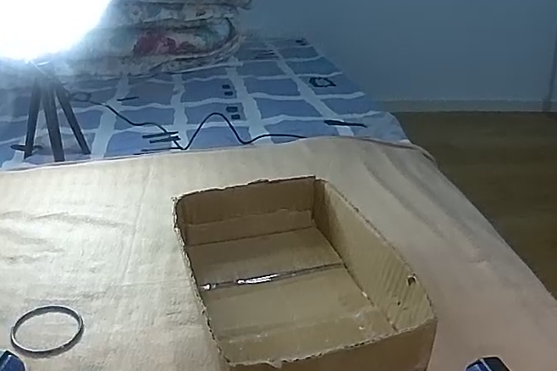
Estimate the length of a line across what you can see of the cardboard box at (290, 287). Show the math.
Physical span ≈ 18.3 cm
Edges: (206, 313), (400, 255)
Span in pixels = √((400 − 206)² + (313 − 255)²) = 202 px
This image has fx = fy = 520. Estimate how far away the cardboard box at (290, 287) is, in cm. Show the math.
Depth = focal length × physical span / span in pixels = 520 × 18.3 / 202 = 47.1 cm
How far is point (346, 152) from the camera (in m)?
0.797
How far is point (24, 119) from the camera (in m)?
1.069
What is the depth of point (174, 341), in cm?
44.5
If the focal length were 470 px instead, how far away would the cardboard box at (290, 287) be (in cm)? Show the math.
Depth = focal length × physical span / span in pixels = 470 × 18.3 / 202 = 42.6 cm
